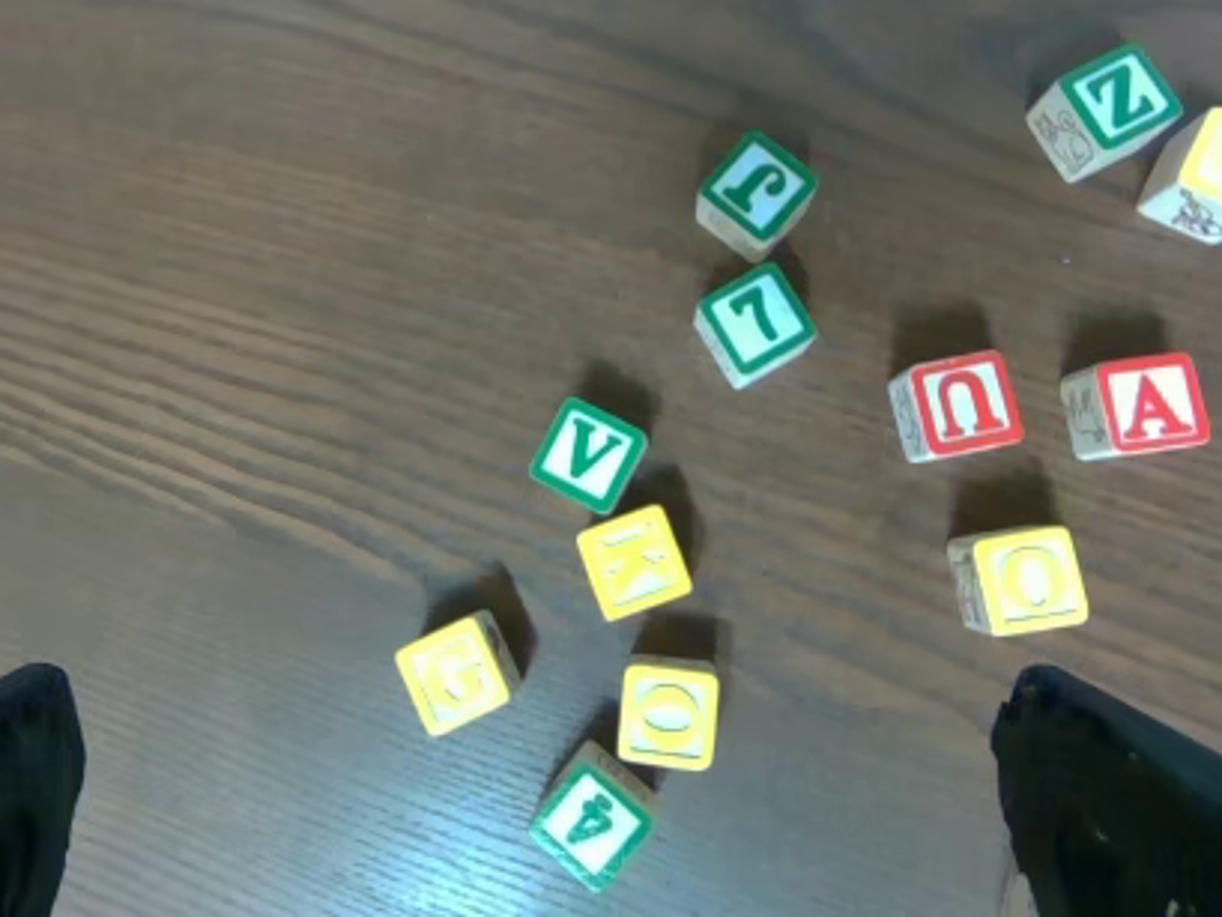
- If motion from the green-topped cube at pixel (751, 318)'s position to the yellow-topped end cube at pixel (452, 664)'s position continued one more equal step, would it end up to the left or right of the yellow-topped end cube at pixel (452, 664)?
a) left b) right
- a) left
- In a y-up frame laid over the photo, is the y component of the offset vector from the green-topped cube at pixel (751, 318) toward the yellow cube at pixel (631, 554) positive or negative?
a) negative b) positive
- a) negative
- After turning the image 90 degrees counterclockwise, is the green-topped cube at pixel (751, 318) above or below the yellow-topped end cube at pixel (452, 664)?
a) below b) above
- b) above
- Which is safer from a crop that removes the bottom part of the photo, the green-topped cube at pixel (751, 318) or the yellow-topped end cube at pixel (452, 664)?
a) the green-topped cube b) the yellow-topped end cube
- a) the green-topped cube
